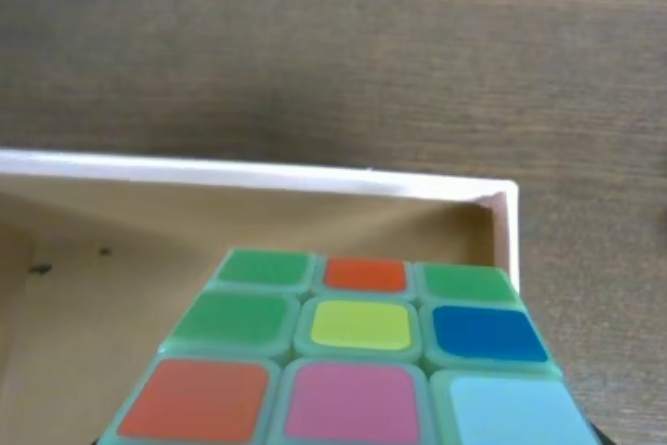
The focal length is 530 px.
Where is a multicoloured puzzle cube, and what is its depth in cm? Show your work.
Position in the image: (362, 375)
Edges: (142, 381), (562, 381)
Size in the image = 562 - 142 = 420 px
Real size ~ 5.9 cm
Distance from the camera = focal length * real size / size in the image = 530 * 5.9 / 420 = 7.4 cm
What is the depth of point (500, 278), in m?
0.105
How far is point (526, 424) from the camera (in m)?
0.066
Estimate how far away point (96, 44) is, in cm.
26.9
